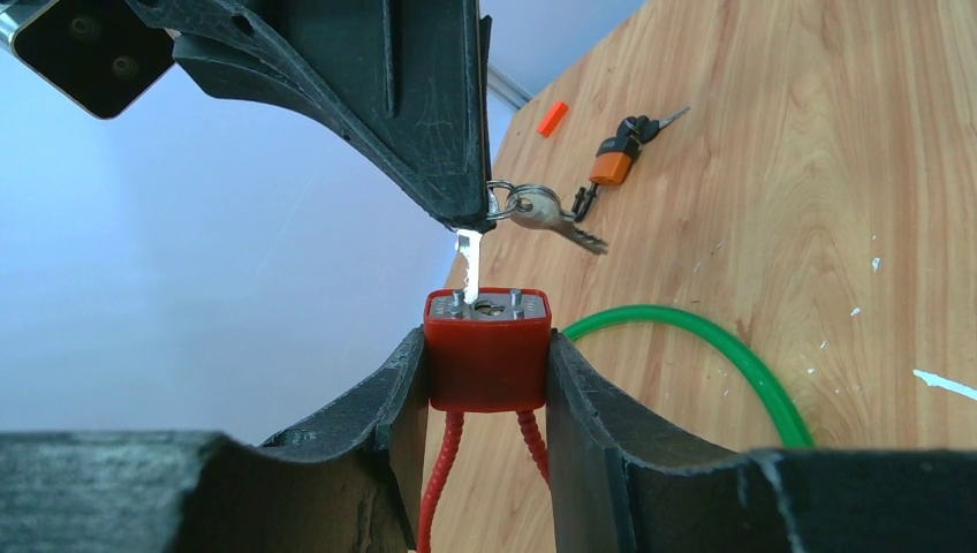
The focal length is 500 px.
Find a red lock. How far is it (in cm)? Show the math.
Location: (486, 336)
Edges: (487, 288), (487, 411)
Apparent size = 411 - 288 = 123 px
True size ≈ 3.3 cm
Depth = focal length · true size / apparent size = 500 · 3.3 / 123 = 13.4 cm
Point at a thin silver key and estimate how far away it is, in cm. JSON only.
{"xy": [537, 213], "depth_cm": 13.6}
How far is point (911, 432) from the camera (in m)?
0.20
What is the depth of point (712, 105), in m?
0.41
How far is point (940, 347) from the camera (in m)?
0.20
